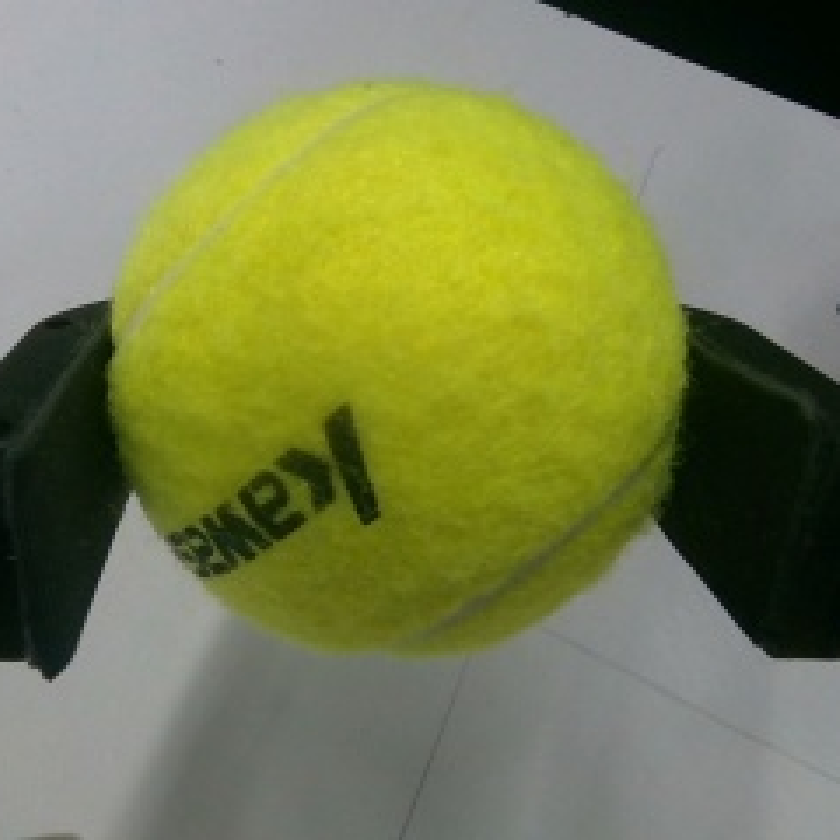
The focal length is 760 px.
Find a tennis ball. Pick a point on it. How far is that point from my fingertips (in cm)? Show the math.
Where the fingertips would meet: pixel (365, 387), depth: about 10.8 cm
Tennis ball: pixel (397, 313), depth: about 7.3 cm
Ahead = object depth - fingertip depth = 7.3 - 10.8 = -3.5 cm
Right of the fingertips: about 0.2 cm
Down from the fingertips: about -0.6 cm
Total distance = sqrt(ahead^2 + right^2 + down^2) = sqrt((-3.5)^2 + 0.2^2 + (-0.6)^2) = 3.6 cm
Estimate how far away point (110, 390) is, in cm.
9.4
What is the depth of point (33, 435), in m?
0.076
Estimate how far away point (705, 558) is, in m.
0.095
